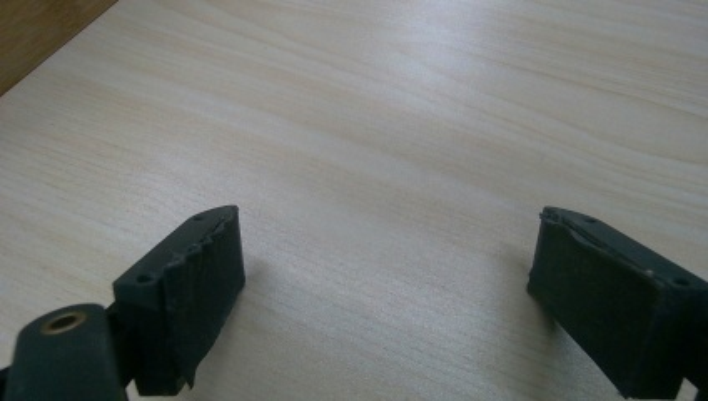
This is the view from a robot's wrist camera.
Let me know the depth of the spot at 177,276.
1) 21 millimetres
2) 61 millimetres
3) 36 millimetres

2) 61 millimetres

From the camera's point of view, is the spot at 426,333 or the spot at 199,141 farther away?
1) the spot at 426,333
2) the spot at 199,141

2) the spot at 199,141

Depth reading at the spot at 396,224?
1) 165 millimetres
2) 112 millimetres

2) 112 millimetres

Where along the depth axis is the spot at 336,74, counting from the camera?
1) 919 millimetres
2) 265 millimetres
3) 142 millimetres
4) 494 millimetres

3) 142 millimetres

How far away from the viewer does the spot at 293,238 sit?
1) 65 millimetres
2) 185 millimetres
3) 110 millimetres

3) 110 millimetres

